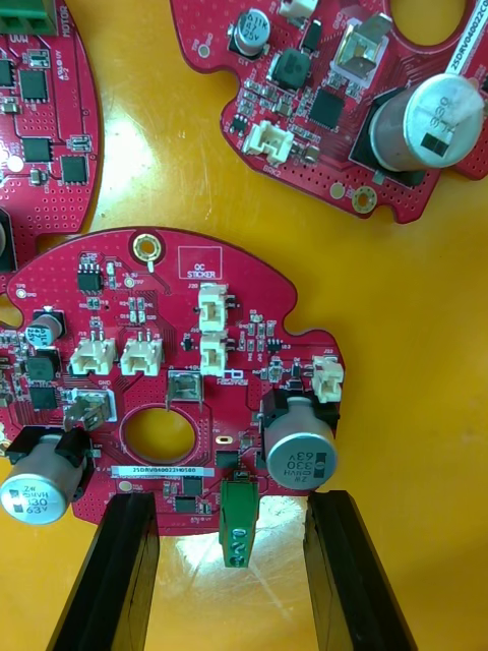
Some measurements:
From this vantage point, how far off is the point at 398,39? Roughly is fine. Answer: 83 millimetres
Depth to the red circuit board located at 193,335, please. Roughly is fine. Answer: 93 millimetres
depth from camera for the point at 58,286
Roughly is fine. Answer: 89 millimetres
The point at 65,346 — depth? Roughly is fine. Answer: 94 millimetres
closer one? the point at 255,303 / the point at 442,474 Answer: the point at 255,303
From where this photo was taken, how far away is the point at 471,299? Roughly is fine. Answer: 104 millimetres
